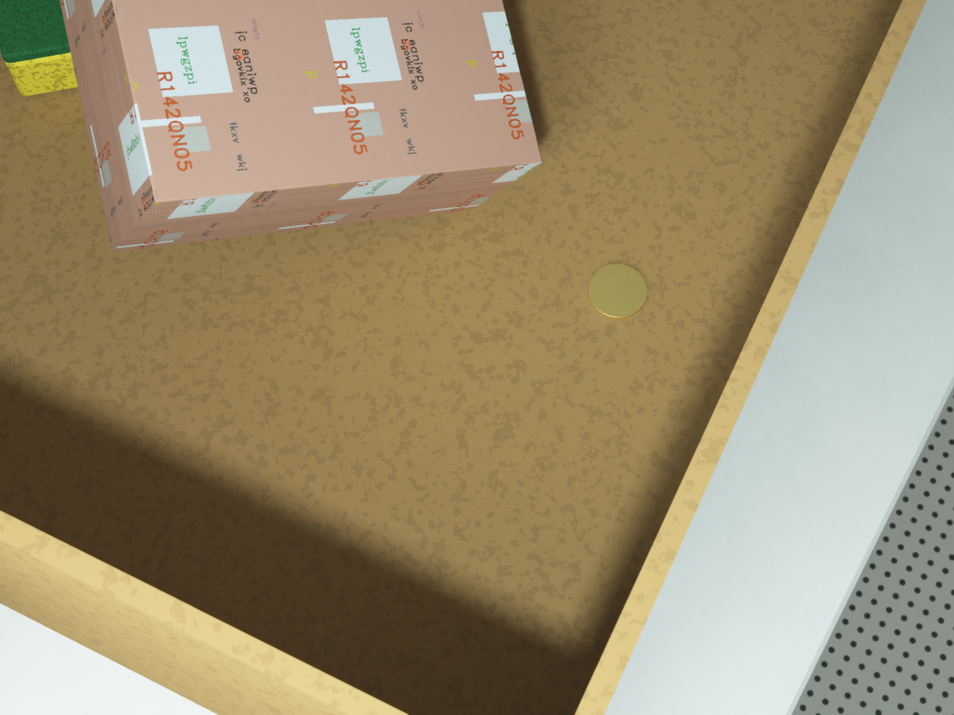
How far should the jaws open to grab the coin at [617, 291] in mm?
About 25 mm.
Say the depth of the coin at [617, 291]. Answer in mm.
About 631 mm.
